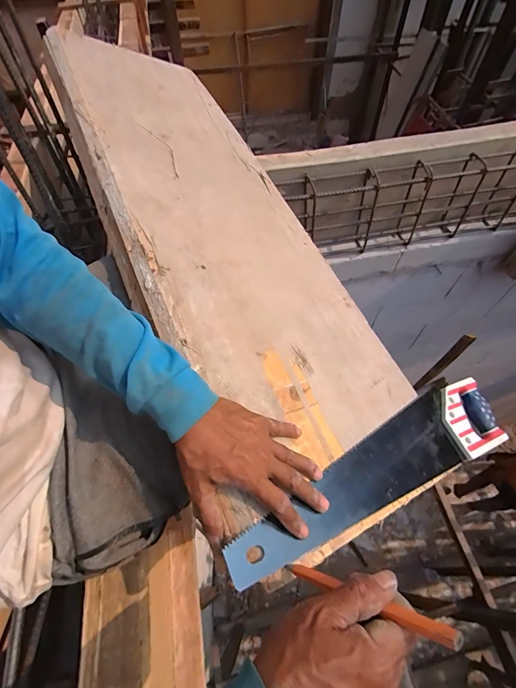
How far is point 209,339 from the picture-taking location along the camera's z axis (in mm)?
440

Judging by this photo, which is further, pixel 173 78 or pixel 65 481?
pixel 173 78

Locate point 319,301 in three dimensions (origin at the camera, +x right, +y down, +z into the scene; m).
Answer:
(0.105, -0.073, 0.588)

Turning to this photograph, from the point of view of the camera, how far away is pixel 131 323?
34.5cm

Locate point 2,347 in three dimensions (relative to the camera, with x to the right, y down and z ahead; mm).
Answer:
(-262, 4, 351)

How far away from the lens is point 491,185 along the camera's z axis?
102.7cm

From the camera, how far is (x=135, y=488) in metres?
0.39

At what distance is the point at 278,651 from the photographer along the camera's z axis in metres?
0.22

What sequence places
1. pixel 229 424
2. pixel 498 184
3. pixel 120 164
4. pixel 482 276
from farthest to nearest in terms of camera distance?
pixel 482 276 → pixel 498 184 → pixel 120 164 → pixel 229 424

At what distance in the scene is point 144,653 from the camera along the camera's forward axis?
39.2cm

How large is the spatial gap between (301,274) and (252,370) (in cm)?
24.9

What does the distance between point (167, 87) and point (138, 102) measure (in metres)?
0.16

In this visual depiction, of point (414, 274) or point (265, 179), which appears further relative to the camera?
point (414, 274)

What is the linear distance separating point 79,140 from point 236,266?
1.330ft

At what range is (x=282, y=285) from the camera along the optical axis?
578 millimetres

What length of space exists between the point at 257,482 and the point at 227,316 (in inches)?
9.44

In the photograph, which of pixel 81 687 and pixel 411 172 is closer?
pixel 81 687

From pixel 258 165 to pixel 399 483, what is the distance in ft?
2.30

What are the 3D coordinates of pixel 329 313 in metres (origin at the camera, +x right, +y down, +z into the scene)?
(0.121, -0.051, 0.584)

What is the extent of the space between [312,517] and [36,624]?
0.41 meters

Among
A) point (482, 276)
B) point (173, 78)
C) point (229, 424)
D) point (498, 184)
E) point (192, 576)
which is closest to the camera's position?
point (229, 424)

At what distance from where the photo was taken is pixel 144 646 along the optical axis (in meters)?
0.40

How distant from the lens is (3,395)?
319mm
